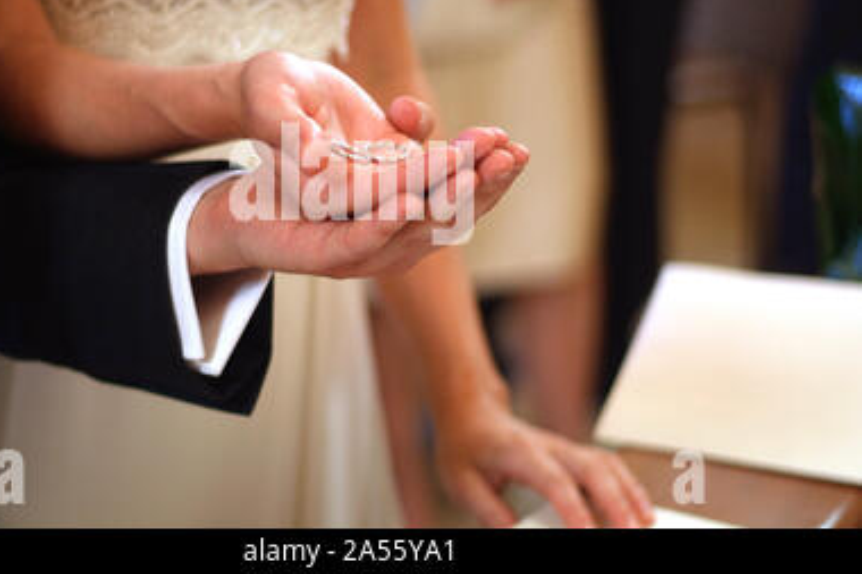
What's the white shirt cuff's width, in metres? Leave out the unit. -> 0.06
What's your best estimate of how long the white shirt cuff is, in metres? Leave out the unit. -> 0.12
